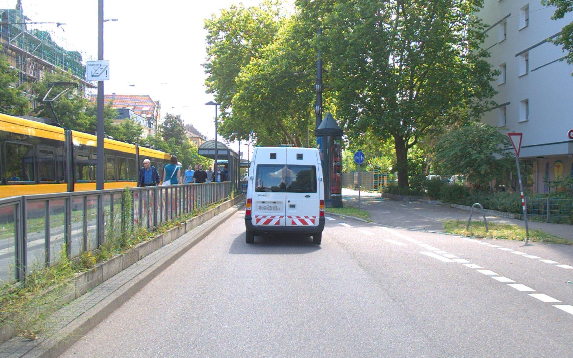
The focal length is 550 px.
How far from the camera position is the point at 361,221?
22128 mm

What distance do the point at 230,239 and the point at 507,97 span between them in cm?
2733

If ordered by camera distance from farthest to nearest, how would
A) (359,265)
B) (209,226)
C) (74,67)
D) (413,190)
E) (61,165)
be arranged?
(74,67) > (413,190) > (61,165) > (209,226) > (359,265)

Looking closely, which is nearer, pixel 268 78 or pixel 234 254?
pixel 234 254

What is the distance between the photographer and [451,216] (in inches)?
917

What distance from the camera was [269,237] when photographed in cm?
1344

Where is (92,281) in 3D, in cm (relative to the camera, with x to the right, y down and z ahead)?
(-247, 125, 705)

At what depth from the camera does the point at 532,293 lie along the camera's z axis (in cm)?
774

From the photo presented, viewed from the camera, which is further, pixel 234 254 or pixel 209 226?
pixel 209 226

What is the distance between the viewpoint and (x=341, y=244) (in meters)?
13.9

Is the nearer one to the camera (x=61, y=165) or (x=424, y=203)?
(x=61, y=165)

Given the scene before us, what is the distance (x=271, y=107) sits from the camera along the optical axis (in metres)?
40.2

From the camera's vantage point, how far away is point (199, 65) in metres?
47.1

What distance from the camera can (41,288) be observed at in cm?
481

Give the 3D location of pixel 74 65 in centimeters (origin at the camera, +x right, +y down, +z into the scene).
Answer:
(-2801, -1429, 7315)

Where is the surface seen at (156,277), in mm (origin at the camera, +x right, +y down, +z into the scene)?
(-2056, 1483, 8678)

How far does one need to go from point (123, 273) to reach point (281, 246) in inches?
213

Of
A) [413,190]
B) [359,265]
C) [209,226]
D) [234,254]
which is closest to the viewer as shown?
[359,265]

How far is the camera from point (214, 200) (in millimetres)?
22300

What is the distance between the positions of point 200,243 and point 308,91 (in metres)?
33.3

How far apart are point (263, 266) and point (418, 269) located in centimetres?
283

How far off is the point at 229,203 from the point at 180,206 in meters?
13.9

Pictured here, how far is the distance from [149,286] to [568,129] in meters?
26.7
